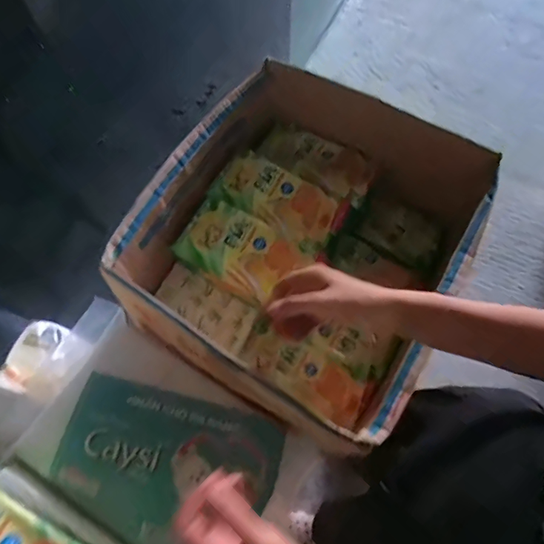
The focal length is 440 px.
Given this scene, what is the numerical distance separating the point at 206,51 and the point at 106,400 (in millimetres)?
1606

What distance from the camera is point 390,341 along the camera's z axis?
63.4 centimetres

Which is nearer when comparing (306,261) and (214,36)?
(306,261)

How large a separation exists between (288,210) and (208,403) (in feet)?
1.014

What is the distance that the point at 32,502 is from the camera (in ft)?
1.673

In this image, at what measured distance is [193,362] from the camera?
582 millimetres

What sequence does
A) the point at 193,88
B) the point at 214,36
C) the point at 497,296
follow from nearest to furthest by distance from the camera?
1. the point at 497,296
2. the point at 214,36
3. the point at 193,88

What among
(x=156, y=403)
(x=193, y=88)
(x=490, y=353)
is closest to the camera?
(x=490, y=353)

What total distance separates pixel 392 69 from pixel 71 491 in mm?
1864

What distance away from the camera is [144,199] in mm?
589

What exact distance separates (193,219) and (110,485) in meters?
0.371

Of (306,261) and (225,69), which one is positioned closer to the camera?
(306,261)

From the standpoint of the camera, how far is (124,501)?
20.24 inches

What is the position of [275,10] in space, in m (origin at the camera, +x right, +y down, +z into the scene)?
(0.012, -0.929, 1.552)

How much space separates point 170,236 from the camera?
2.087 feet

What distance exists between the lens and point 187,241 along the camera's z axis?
644mm

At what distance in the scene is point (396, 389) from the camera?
18.52 inches

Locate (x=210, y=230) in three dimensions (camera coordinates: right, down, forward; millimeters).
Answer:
(-92, -62, 658)

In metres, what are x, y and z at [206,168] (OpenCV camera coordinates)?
(-0.101, -0.159, 0.670)

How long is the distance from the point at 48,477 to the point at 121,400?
0.384 ft

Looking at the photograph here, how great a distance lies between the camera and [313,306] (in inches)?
16.57

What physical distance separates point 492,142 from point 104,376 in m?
2.115
